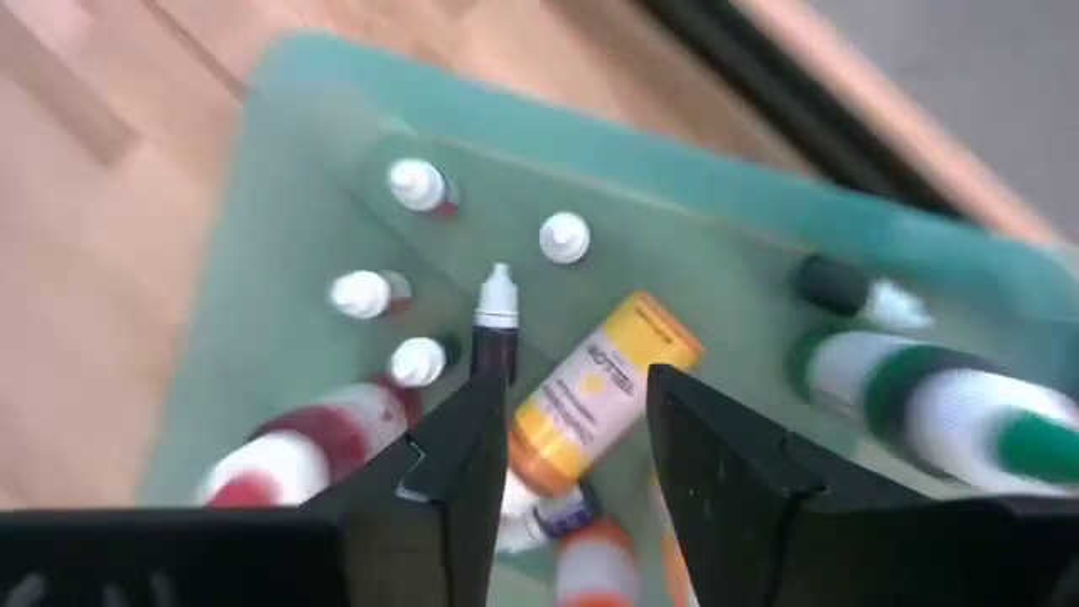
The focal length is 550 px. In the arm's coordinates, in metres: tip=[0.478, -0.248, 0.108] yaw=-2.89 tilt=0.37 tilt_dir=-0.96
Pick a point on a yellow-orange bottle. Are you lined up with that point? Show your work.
Yellow-orange bottle: at (582, 407)
Going straight down, the gripper lands at: (600, 350)
Error right in the image ≈ -0.006 m
Error up in the image ≈ -0.020 m
Image right, in the arm's axes = (cos(yaw), sin(yaw)) = (cos(-2.89), sin(-2.89)) = (-0.969, -0.249)
Image up, in the arm's axes = (-sin(yaw), cos(yaw)) = (0.249, -0.969)
Move = error right * image right + error up * image up = -0.006 * (-0.969, -0.249) + (-0.020) * (0.249, -0.969) = (0.001, 0.021) m
New position = tip + move = (0.478, -0.248) + (0.001, 0.021) = (0.479, -0.227) m
Distance to move = sqrt(0.001^2 + 0.021^2) = 0.021 m
Lined up (within 0.02 m)? 0.021 >= 0.02, so no
